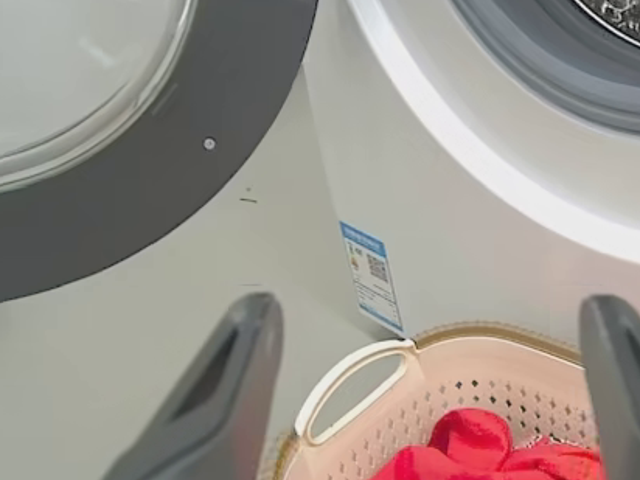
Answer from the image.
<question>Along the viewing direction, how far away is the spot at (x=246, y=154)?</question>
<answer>~21.1 inches</answer>
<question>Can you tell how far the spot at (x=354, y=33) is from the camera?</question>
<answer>~21.8 inches</answer>
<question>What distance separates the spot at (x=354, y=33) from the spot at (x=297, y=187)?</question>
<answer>~21.1 inches</answer>
